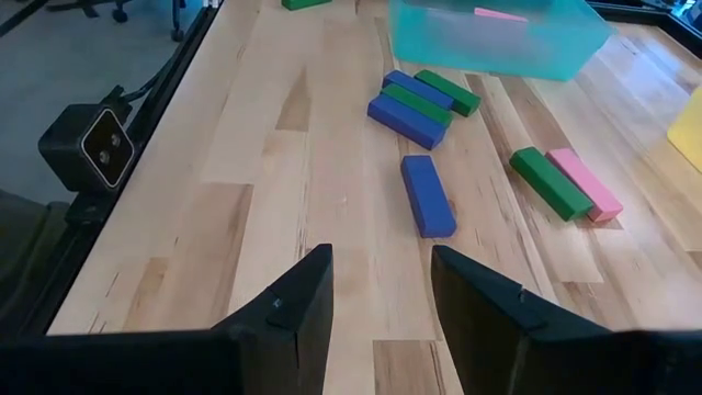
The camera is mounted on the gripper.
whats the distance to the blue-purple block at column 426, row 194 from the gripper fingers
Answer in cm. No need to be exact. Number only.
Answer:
18
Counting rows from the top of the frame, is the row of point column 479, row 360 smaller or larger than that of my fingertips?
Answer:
larger
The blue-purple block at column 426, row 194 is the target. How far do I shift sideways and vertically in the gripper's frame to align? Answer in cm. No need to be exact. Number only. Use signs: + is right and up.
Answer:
[4, -4]
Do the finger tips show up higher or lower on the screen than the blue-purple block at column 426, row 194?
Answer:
lower
